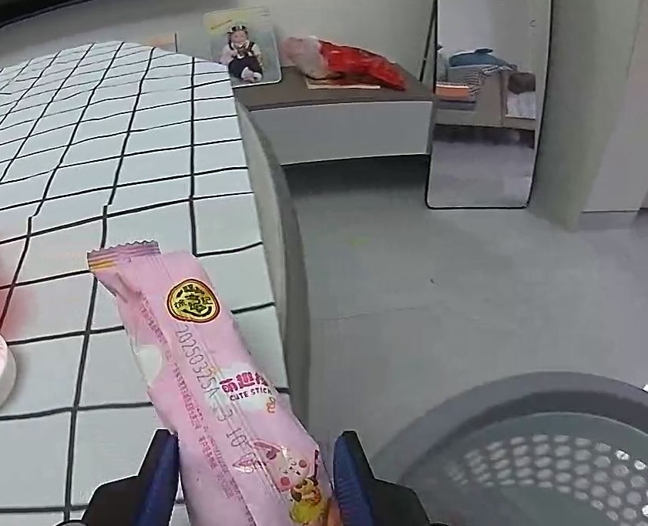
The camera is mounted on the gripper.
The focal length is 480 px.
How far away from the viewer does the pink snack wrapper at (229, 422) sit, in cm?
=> 10.3 centimetres
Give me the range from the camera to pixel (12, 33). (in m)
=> 1.052 metres
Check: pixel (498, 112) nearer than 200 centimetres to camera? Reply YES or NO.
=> YES
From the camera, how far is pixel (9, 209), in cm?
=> 24.4 centimetres
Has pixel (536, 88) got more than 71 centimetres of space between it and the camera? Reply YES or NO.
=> YES
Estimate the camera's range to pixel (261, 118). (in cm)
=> 124.0 centimetres
